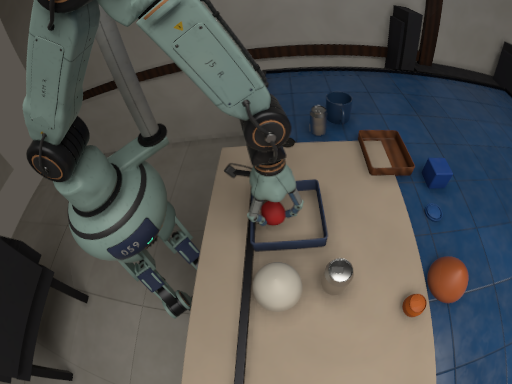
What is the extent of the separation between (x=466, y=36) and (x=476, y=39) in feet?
0.389

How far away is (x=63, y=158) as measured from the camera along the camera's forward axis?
0.359 meters

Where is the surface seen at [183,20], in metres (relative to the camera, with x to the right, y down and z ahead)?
(-0.079, -0.186, 0.210)

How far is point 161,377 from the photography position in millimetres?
991

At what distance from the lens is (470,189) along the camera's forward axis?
0.582 m

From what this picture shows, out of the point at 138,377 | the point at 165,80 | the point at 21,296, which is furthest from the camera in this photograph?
the point at 165,80

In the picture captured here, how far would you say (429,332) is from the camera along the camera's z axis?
1.245 feet

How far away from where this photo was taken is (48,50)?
0.638 feet

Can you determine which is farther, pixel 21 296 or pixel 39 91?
pixel 21 296

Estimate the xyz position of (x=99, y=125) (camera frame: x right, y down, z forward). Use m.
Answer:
(-1.568, -0.666, 2.027)

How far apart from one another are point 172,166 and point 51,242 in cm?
141.7

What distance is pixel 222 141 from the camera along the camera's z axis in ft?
6.877

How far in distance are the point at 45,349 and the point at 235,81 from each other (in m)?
2.186

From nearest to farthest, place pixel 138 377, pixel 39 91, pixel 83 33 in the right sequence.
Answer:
pixel 83 33, pixel 39 91, pixel 138 377

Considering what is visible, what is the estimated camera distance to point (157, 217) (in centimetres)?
61.3

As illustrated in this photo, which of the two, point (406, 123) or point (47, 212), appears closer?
point (406, 123)

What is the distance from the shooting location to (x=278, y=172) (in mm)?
428

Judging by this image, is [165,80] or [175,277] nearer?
[175,277]

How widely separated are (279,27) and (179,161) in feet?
4.395

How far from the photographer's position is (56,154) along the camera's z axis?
0.344 m

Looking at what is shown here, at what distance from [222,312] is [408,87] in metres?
1.252

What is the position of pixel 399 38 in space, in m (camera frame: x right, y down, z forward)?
(0.892, -0.954, 1.115)

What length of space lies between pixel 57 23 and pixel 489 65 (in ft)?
8.609
